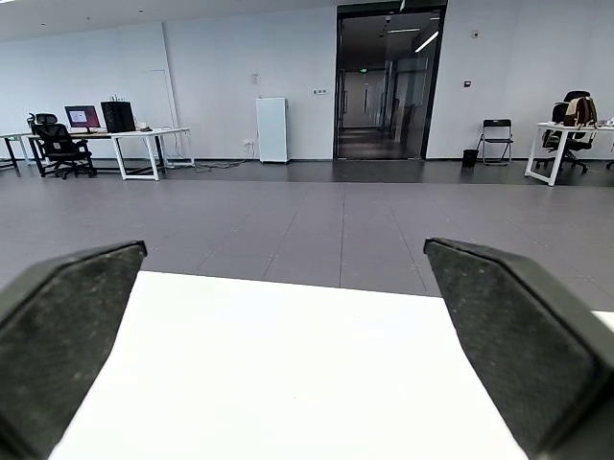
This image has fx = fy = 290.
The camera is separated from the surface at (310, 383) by 0.326 meters.
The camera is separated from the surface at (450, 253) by 0.083 meters.
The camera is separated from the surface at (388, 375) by 0.335 meters.
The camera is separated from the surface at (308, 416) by 0.290 meters.
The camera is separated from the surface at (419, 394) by 0.311 meters.
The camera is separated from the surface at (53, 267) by 0.064 meters.
